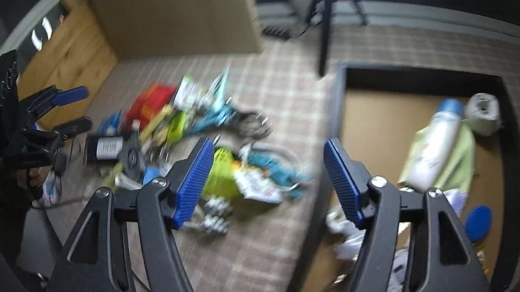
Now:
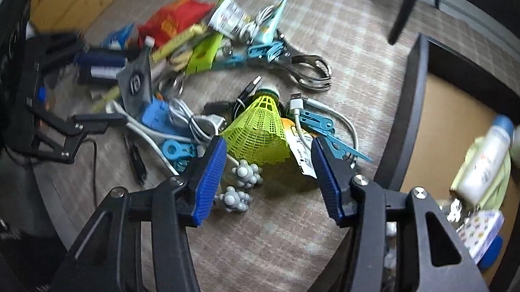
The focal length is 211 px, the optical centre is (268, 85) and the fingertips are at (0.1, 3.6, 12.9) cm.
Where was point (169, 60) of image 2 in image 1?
[153, 136]
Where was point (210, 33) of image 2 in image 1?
[176, 112]
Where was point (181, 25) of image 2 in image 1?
[156, 107]
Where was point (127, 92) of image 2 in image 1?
[128, 165]
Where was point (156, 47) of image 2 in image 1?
[142, 128]
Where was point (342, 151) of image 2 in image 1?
[284, 177]
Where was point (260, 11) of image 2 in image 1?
[211, 83]
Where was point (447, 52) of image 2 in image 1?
[360, 70]
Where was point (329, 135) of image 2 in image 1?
[273, 167]
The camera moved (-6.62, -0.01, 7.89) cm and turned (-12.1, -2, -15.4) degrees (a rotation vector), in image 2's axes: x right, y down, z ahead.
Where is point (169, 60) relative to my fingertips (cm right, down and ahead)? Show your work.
Match in image 1: (153, 136)
Lens distortion: too large to triangulate
Estimated depth ≈ 25.2 cm
Right of the camera ≈ -12.8 cm
Down from the camera ≈ -3.3 cm
Offset = (right, down, depth) - fingertips = (-12.8, -3.3, 25.2) - (0.1, 3.6, 12.9) = (-12.9, -6.9, 12.3) cm
Between the fingers? no
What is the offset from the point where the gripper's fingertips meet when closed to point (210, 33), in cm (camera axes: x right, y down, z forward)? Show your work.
Match in image 1: (176, 112)
Lens distortion: too large to triangulate
Estimated depth ≈ 27.0 cm
Right of the camera ≈ -7.7 cm
Down from the camera ≈ -7.1 cm
Offset = (right, down, depth) - fingertips = (-7.7, -7.1, 27.0) - (0.1, 3.6, 12.9) = (-7.8, -10.7, 14.1) cm
Between the fingers? no
